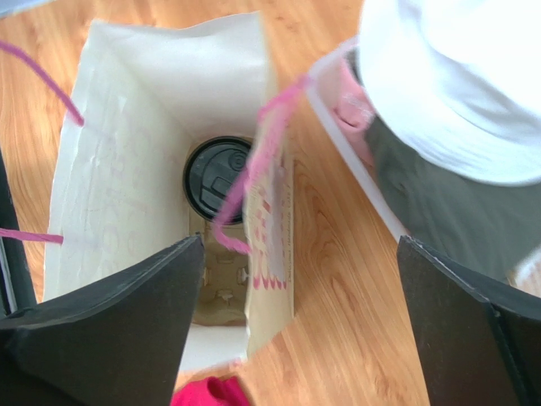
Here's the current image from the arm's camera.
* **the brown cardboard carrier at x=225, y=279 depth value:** 46 centimeters
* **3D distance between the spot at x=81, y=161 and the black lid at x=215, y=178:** 14 centimeters
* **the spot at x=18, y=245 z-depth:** 51 centimeters
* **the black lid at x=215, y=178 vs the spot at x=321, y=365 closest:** the black lid at x=215, y=178
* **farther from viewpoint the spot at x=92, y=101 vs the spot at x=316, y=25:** the spot at x=316, y=25
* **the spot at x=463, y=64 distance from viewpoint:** 28 centimeters
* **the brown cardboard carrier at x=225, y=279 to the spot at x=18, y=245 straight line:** 29 centimeters
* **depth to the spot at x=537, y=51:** 28 centimeters
